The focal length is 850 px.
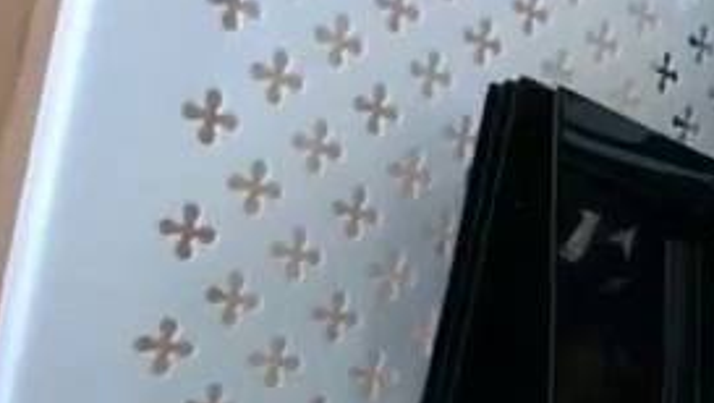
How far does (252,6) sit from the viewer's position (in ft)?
0.406

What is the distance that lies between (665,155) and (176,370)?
0.079 m

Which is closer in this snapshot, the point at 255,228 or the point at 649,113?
the point at 255,228

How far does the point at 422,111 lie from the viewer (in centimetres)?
13.5

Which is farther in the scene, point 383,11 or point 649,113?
point 649,113

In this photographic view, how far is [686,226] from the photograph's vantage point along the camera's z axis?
137mm

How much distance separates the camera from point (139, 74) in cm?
11.7

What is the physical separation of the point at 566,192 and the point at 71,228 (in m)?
0.071

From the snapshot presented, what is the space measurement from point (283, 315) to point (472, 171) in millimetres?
34

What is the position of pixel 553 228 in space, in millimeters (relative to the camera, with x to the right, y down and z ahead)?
(26, 4, 112)

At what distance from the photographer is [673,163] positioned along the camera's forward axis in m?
0.128

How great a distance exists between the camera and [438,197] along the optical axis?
13.6cm

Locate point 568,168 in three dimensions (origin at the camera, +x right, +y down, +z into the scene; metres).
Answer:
(0.032, -0.005, 0.127)

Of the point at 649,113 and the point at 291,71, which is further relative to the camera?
the point at 649,113

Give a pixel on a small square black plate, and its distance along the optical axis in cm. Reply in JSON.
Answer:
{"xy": [644, 346], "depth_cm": 13.4}

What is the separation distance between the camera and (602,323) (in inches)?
5.20

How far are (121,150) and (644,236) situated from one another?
81 mm

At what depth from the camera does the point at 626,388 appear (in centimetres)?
13.2
